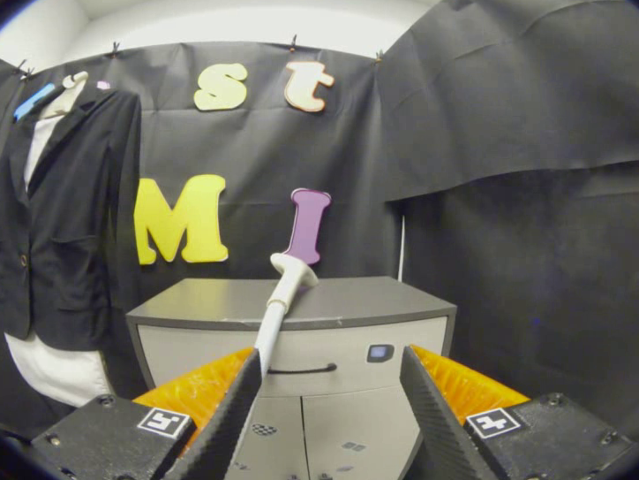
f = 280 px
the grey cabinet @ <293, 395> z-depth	39 cm
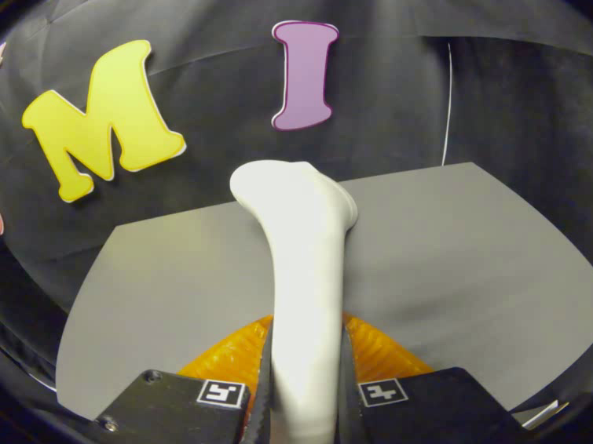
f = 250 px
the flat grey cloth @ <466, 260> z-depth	16 cm
